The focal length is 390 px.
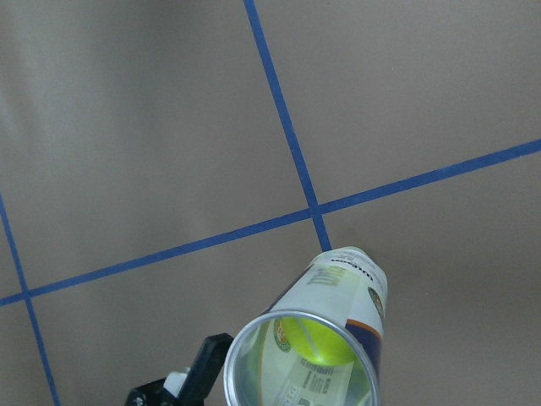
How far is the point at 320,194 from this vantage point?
0.39 meters

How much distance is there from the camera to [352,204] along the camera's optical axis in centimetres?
37.9

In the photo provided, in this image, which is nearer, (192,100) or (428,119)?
(428,119)

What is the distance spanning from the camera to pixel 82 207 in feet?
1.55

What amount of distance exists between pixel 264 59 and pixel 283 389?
304 mm

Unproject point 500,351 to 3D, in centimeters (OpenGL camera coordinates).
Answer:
(20.7, -13.5, -34.9)

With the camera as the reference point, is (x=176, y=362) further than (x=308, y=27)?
Yes

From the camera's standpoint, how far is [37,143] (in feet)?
1.60

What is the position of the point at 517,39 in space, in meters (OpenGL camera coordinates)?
(0.210, 0.138, -0.329)

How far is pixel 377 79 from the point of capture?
36.4 centimetres

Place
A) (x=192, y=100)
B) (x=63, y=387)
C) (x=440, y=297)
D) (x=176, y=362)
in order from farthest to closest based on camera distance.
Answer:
(x=63, y=387) > (x=176, y=362) > (x=192, y=100) > (x=440, y=297)

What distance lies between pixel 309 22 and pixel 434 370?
0.35m

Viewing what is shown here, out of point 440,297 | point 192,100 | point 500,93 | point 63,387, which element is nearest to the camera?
point 500,93

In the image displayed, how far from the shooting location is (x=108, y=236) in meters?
0.47

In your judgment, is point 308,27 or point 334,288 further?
point 308,27

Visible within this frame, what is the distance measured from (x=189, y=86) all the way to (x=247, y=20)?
0.09 metres

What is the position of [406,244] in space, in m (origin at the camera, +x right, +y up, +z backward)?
(0.127, -0.041, -0.367)

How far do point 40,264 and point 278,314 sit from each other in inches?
16.30

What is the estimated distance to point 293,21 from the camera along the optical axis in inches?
15.12

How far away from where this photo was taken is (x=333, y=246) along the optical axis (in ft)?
1.27

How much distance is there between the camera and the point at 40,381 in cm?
51.1

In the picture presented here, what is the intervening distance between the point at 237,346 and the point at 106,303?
1.051 feet

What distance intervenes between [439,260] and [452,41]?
19.6cm
